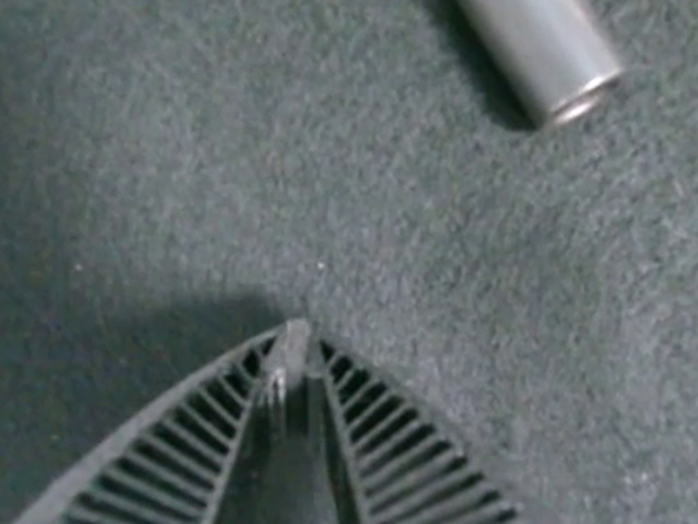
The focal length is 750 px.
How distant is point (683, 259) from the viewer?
5.15 inches

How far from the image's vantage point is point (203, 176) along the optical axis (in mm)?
142

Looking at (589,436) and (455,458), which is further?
(589,436)

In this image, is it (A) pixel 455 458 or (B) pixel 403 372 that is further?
(B) pixel 403 372

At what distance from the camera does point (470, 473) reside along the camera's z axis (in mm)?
94

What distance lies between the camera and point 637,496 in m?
0.130

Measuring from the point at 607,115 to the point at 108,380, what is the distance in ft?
0.340

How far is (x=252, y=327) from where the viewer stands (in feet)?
0.458

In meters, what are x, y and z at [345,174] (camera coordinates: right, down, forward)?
(-0.001, -0.016, 0.139)

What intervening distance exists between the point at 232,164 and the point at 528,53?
5.7 centimetres

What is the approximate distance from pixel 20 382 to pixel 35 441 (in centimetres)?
1.2

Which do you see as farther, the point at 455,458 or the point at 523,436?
the point at 523,436

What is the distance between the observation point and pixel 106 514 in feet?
0.286

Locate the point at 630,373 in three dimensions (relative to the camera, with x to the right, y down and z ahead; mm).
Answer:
(49, 19, 131)

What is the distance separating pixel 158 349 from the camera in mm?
142

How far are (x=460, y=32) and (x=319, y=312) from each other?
0.057 meters

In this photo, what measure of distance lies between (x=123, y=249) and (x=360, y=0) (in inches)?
2.55

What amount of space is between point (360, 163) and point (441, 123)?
16mm

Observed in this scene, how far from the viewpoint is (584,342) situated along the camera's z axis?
13.2 centimetres

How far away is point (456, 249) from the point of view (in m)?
0.136

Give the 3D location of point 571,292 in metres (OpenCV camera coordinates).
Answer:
(0.039, 0.005, 0.133)
